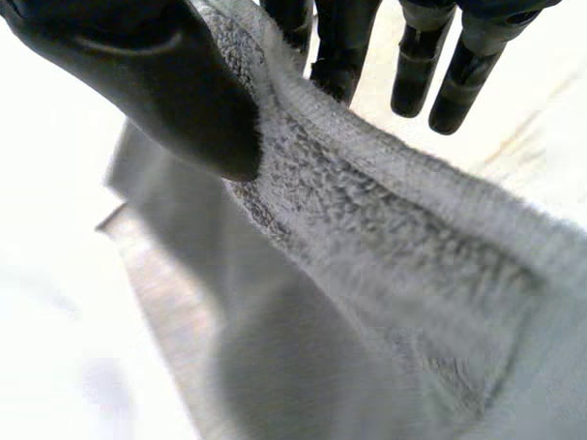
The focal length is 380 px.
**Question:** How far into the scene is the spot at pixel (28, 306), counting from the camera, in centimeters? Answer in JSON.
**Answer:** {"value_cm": 53.7}

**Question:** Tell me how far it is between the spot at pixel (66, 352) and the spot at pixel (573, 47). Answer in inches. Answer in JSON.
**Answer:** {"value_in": 35.3}

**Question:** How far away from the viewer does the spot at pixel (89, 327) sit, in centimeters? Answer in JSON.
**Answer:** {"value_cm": 60.7}

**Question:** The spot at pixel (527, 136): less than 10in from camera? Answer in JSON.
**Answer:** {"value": false}

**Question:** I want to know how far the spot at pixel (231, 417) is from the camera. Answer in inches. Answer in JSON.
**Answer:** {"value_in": 23.6}

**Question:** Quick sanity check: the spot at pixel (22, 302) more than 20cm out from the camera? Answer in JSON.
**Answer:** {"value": true}

